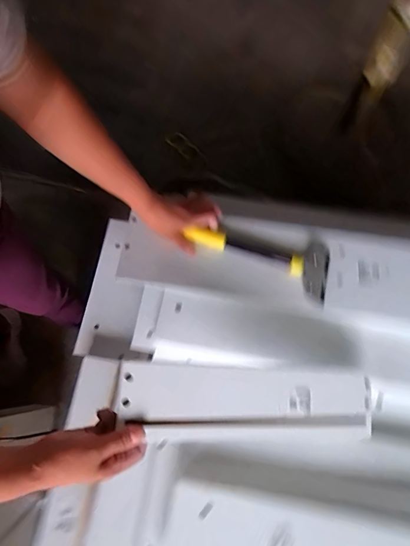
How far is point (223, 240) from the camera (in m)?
0.616
